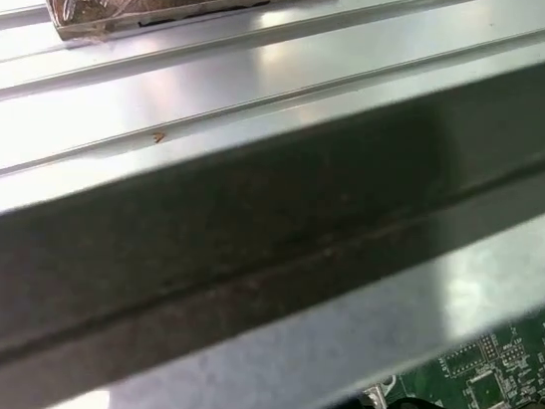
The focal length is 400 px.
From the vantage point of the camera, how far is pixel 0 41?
20.0cm

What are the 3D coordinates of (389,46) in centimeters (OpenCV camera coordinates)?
(6.8, -9.2, 23.0)

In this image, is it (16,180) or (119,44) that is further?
(119,44)

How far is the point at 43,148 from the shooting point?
0.191 metres

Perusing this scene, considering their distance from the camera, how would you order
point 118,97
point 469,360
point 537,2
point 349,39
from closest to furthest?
point 469,360
point 118,97
point 349,39
point 537,2

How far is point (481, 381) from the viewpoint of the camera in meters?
0.180

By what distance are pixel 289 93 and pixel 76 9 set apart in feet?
0.374

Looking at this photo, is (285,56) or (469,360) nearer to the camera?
(469,360)

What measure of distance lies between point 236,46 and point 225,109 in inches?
1.55

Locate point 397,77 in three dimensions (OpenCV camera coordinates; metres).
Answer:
(0.072, -0.073, 0.228)

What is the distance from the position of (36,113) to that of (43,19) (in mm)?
51

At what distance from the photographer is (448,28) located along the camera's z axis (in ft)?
0.784

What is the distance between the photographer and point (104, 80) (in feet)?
0.671

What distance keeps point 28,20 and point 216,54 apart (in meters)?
0.094

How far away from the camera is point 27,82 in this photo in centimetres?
19.8

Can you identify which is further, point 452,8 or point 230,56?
point 452,8

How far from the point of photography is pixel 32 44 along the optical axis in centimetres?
20.2

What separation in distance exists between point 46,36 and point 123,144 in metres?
0.070

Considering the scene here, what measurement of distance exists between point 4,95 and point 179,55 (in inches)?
3.41

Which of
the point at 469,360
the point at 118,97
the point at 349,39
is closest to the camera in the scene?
the point at 469,360

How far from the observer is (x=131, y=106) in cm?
20.2

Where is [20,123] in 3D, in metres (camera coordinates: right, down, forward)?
(-0.121, -0.039, 0.192)

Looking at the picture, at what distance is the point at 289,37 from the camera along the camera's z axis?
0.736 ft
